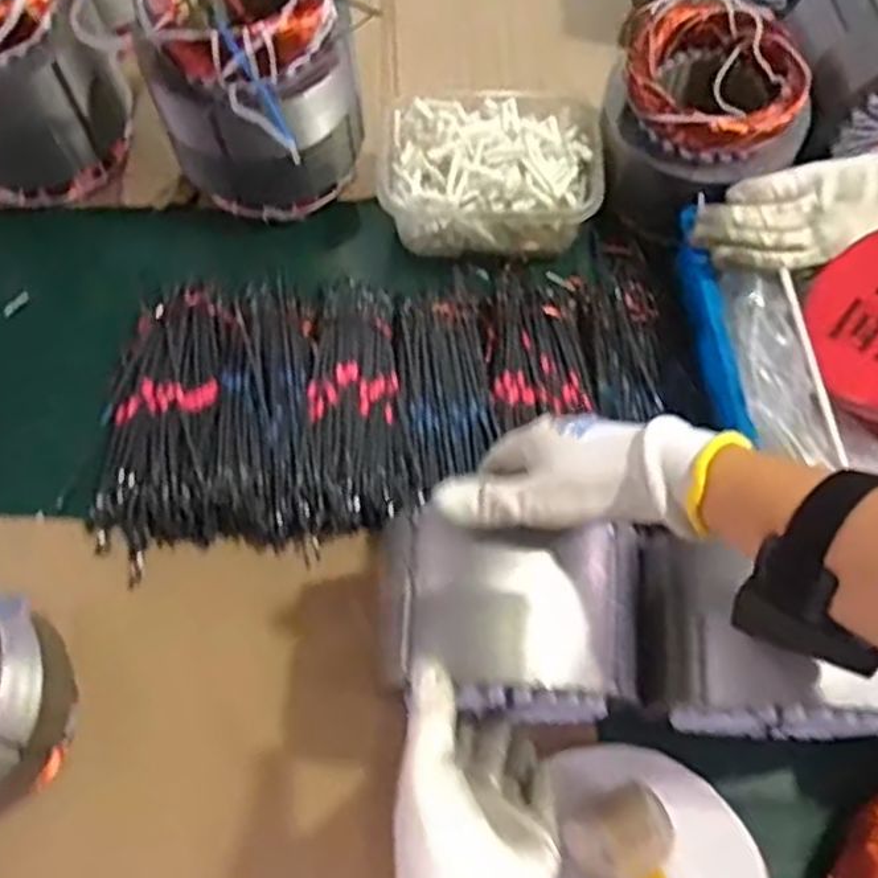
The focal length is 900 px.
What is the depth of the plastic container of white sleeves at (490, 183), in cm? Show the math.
Endpoints: (377, 173), (604, 173)
True size ≈ 18.1 cm
Size in pixels = 604 − 377 = 227 px
Distance = focal length × true size / size in pixels = 900 × 18.1 / 227 = 71.8 cm
